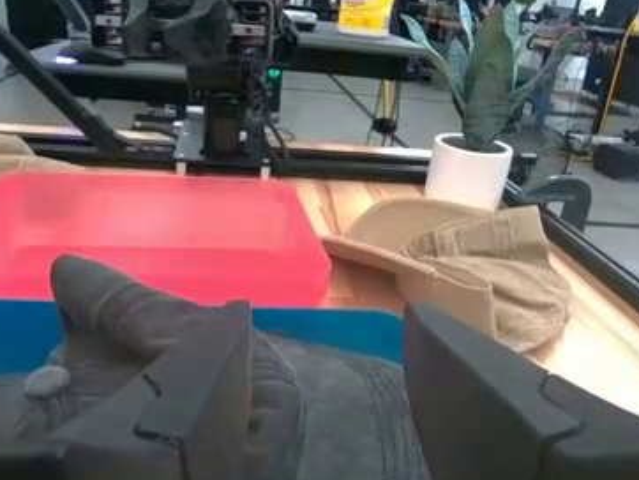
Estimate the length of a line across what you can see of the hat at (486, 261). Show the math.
Real span ~ 20.3 cm
Edges: (373, 208), (568, 299)
Span in pixels = sqrt((568 - 373)**2 + (299 - 208)**2) = 215 px
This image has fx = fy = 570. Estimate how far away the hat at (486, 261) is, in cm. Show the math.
Distance from the camera = focal length * real span / span in pixels = 570 * 20.3 / 215 = 53.8 cm
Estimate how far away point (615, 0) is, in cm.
356.1
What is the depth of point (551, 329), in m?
0.442
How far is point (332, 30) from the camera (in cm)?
113.2
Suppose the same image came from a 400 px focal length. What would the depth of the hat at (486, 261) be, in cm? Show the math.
Distance from the camera = focal length * real span / span in pixels = 400 * 20.3 / 215 = 37.8 cm
